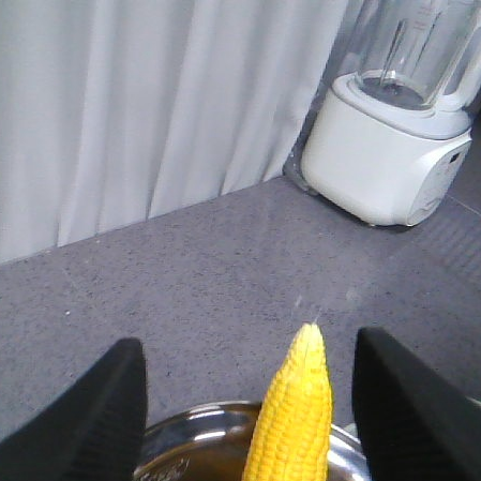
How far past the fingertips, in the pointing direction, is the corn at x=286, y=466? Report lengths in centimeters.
11 centimeters
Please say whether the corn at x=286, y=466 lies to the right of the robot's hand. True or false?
True
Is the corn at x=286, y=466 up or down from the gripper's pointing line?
Down
